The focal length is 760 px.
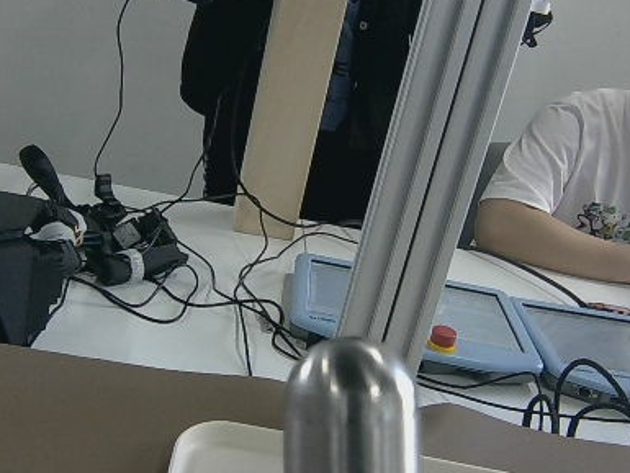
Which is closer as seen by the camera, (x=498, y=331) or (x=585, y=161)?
(x=498, y=331)

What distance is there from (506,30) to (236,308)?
0.55 m

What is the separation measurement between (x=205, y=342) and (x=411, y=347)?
348 mm

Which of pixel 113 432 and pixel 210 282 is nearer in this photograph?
pixel 113 432

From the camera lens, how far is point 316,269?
3.329 feet

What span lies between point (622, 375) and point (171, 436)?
2.015 ft

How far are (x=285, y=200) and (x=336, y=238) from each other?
0.13 m

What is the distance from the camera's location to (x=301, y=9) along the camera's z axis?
1054mm

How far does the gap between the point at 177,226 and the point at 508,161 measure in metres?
0.61

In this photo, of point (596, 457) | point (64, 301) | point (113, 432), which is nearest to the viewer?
point (113, 432)

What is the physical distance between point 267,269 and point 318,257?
0.07 m

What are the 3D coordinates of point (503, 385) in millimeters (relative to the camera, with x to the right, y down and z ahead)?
(214, 169, 872)

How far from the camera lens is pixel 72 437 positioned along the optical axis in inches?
18.79

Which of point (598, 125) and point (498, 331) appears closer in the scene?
point (498, 331)

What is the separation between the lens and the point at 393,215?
0.51m

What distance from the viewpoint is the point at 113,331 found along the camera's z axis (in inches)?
32.03

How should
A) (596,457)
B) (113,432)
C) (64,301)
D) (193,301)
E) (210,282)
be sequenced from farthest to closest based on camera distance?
1. (210,282)
2. (193,301)
3. (64,301)
4. (596,457)
5. (113,432)

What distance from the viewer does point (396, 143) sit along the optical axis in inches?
19.45

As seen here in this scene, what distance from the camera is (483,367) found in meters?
0.85

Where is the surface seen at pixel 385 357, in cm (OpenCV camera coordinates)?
(1.0, 1.8, 11.3)

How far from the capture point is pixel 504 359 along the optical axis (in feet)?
2.86

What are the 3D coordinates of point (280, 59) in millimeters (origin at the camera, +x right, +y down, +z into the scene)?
(-49, -251, 1079)

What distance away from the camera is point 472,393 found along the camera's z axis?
0.84 meters
